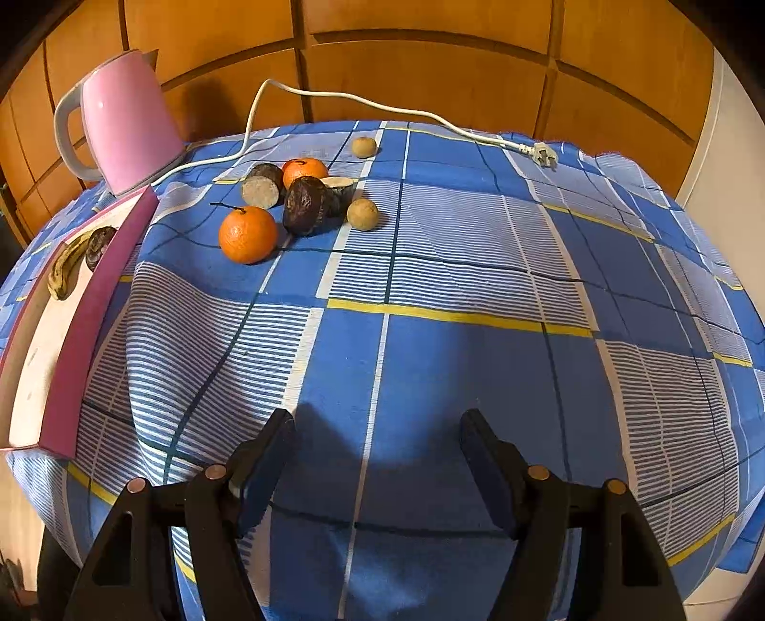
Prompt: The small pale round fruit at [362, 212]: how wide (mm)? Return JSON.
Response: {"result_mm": 22}

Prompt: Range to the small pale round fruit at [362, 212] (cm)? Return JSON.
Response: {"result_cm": 18.5}

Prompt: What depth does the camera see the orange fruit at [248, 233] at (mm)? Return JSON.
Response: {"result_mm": 162}

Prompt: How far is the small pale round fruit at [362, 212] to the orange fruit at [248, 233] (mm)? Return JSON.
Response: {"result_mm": 76}

